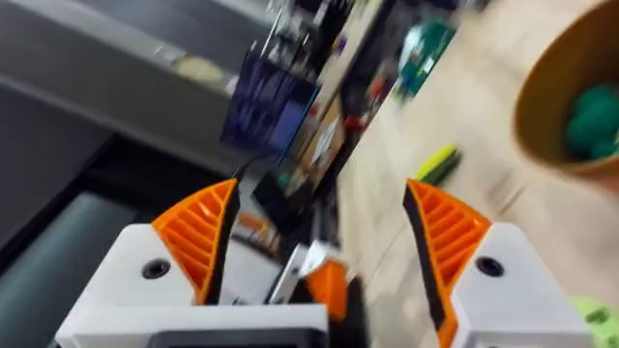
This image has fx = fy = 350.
- yellow vegetable pixel: (x=436, y=161)
